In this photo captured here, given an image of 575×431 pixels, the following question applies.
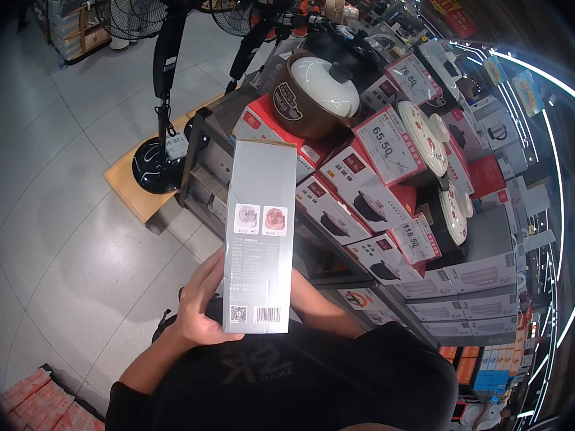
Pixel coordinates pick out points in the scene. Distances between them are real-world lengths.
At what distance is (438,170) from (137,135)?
5.299ft

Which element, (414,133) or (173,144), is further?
(173,144)

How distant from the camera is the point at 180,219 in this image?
48.22 inches

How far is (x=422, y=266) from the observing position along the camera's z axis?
0.55 meters

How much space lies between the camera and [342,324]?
1.288ft

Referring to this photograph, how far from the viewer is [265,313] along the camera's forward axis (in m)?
0.22

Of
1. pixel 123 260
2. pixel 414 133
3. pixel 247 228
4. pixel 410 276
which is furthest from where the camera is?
pixel 123 260

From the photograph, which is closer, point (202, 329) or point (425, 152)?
point (202, 329)

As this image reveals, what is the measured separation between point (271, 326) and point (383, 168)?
37.3 cm

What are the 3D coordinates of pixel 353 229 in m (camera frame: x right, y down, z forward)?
(0.181, 0.039, 0.587)

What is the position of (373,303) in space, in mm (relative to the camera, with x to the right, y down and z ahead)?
(425, 430, 972)

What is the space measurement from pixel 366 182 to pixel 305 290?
26.5 centimetres

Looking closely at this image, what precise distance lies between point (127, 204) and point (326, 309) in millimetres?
1052

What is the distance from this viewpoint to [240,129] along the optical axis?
0.54 metres

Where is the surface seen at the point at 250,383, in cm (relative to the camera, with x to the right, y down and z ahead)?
(-3.9, 18.3, 18.7)

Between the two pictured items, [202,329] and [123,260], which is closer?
[202,329]

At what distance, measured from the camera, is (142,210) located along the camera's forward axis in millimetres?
954

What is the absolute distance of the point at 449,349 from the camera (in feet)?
6.59

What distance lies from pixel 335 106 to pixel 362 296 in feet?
2.89

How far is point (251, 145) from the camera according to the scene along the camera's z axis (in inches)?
9.58

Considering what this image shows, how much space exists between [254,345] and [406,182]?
47.9 centimetres

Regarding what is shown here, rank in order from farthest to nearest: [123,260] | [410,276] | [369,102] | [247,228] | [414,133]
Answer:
[123,260] → [410,276] → [369,102] → [414,133] → [247,228]

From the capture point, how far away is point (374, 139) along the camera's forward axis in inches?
16.45
